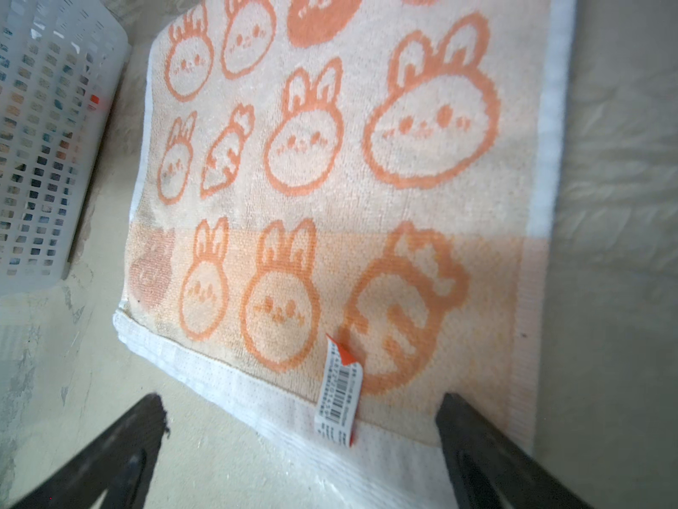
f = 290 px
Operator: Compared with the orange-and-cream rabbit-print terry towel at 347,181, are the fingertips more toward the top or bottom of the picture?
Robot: The fingertips are closer to the bottom edge than the orange-and-cream rabbit-print terry towel at 347,181.
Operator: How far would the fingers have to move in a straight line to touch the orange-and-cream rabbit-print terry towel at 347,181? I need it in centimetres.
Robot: The orange-and-cream rabbit-print terry towel at 347,181 is 8.9 centimetres away.
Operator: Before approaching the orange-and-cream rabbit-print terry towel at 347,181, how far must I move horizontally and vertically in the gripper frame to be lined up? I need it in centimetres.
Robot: Aligning the claw with the orange-and-cream rabbit-print terry towel at 347,181 in the end effector's frame takes 2.2 centimetres to the right and 5.6 centimetres up.
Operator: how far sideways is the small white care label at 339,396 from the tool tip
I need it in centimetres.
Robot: 1.6 centimetres to the right or so.
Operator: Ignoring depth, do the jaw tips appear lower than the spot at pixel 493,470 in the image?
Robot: No.
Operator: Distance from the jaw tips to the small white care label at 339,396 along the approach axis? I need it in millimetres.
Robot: 18 millimetres along the approach axis.
